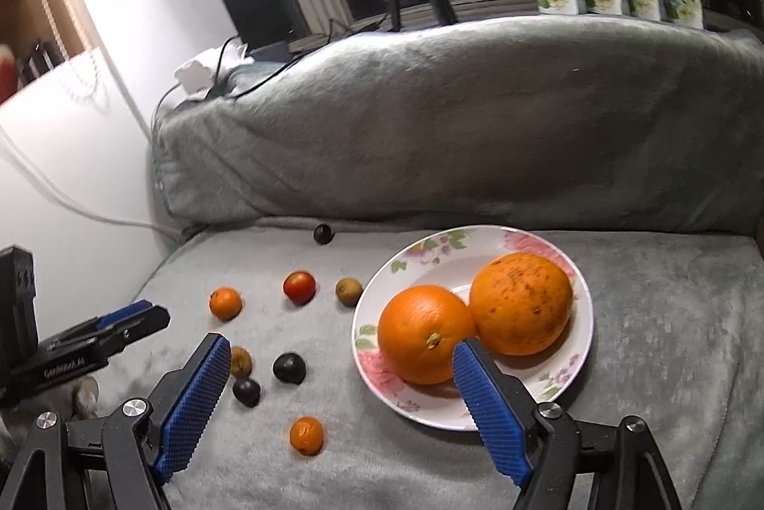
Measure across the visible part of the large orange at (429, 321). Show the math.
Actual span ≈ 6.0 cm
Opposite edges: (399, 376), (447, 290)
Apparent span = √((447 - 399)² + (376 - 290)²) = 98 px
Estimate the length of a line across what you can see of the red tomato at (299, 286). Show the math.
Actual span ≈ 3.3 cm
Opposite edges: (288, 275), (312, 298)
Apparent span = √((312 - 288)² + (298 - 275)²) = 33 px
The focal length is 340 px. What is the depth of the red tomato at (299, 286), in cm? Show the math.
Depth = focal length · actual span / apparent span = 340 · 3.3 / 33 = 34.0 cm
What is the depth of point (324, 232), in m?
0.40
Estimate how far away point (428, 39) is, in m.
0.23
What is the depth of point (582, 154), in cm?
22.2
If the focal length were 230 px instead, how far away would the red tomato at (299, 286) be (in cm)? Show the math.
Depth = focal length · actual span / apparent span = 230 · 3.3 / 33 = 23.0 cm
